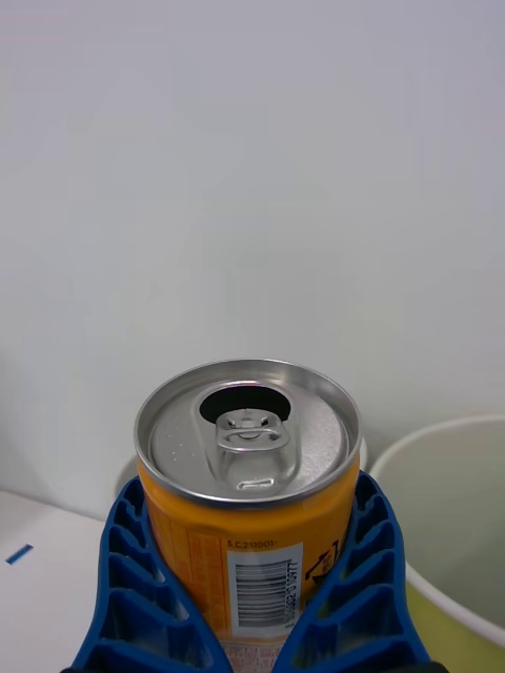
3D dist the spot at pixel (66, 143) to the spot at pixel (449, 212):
388 mm
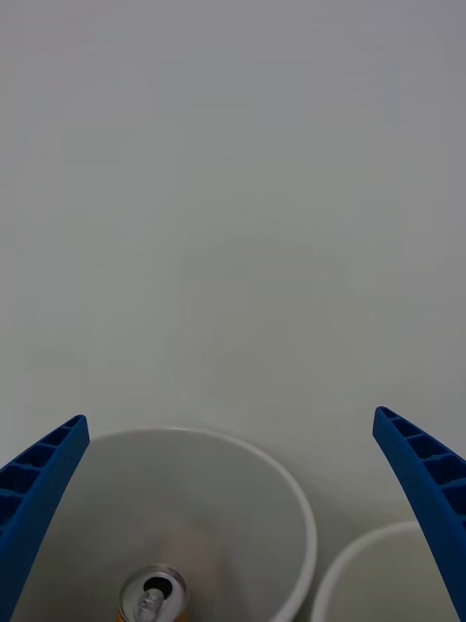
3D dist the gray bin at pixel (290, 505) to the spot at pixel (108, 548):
158 mm
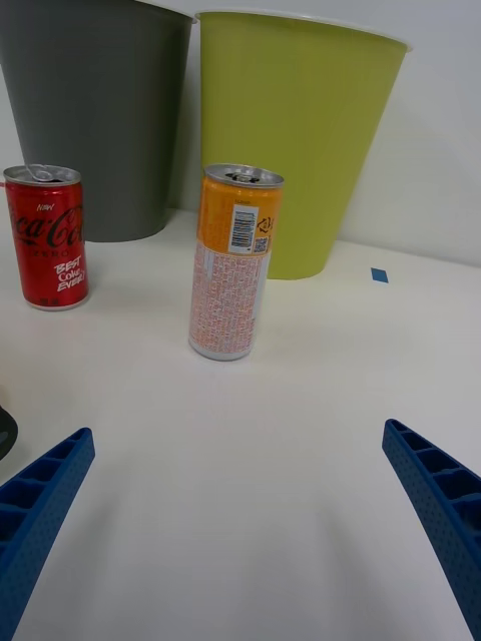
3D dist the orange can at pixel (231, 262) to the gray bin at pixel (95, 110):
241 mm
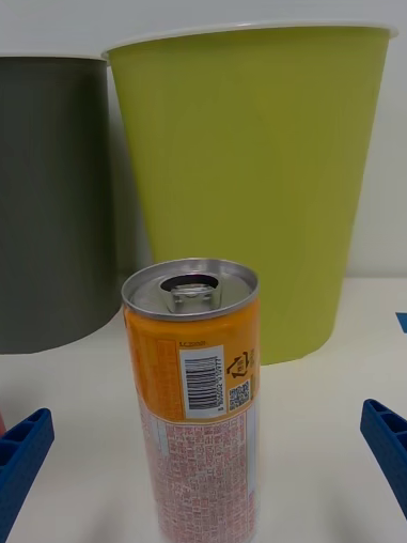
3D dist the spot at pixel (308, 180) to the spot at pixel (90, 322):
232 mm
